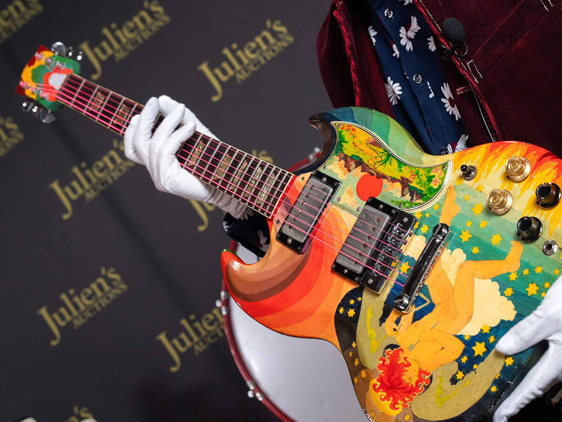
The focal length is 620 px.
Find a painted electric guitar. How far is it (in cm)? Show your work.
Pixel: (384, 250)
Edges: (24, 73), (541, 348)
Apparent size = √((541 − 24)² + (348 − 73)²) = 586 px
True size ≈ 70.8 cm
Distance from the camera = focal length × true size / apparent size = 620 × 70.8 / 586 = 74.9 cm
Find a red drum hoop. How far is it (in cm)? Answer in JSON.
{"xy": [282, 373], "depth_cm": 100.0}
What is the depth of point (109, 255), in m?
1.307
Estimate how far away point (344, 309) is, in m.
0.781
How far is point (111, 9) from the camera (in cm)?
135.9
